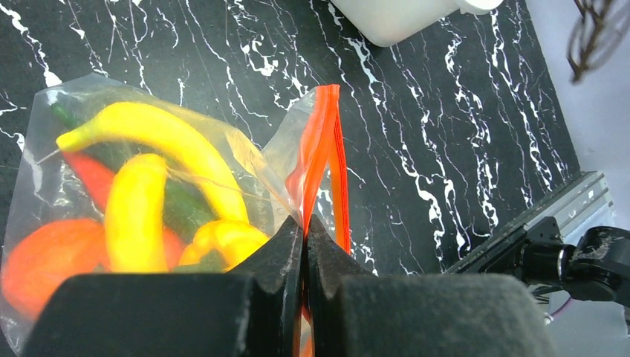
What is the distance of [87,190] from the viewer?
0.255 meters

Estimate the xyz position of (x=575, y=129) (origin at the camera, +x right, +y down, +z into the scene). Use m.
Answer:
(0.500, -0.099, 0.596)

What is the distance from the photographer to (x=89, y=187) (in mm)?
255

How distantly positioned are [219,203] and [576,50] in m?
0.674

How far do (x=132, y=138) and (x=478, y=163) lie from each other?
449mm

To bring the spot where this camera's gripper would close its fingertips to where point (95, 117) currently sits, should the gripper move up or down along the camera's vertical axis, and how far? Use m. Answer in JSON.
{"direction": "up", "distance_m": 0.070}

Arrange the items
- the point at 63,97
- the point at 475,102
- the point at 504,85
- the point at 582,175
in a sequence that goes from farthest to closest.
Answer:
1. the point at 582,175
2. the point at 504,85
3. the point at 475,102
4. the point at 63,97

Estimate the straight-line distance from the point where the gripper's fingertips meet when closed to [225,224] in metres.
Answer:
0.108

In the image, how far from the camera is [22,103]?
0.831 ft

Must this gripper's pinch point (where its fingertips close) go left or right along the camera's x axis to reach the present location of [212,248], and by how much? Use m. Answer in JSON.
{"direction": "left", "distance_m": 0.067}

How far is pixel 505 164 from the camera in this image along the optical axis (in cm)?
50.0

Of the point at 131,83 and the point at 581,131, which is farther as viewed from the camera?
the point at 581,131

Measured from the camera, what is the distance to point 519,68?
540 mm

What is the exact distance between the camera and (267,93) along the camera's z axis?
343 mm

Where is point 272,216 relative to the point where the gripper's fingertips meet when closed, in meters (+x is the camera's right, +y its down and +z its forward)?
(-0.029, 0.010, 0.118)

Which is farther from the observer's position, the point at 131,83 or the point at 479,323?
the point at 131,83

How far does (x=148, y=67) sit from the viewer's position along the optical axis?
295mm

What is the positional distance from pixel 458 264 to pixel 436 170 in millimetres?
132

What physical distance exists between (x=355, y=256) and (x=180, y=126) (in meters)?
0.233

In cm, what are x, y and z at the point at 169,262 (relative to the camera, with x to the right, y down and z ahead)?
(-10.0, 5.7, 22.8)

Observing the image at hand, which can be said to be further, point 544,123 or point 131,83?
point 544,123

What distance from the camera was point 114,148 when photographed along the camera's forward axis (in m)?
0.253

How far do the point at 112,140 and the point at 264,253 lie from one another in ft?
0.718

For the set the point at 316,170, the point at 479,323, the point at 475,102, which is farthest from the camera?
the point at 475,102

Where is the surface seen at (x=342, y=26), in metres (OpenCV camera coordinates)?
(0.040, -0.190, 0.392)

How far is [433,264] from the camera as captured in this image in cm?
41.9

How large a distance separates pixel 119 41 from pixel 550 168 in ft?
2.159
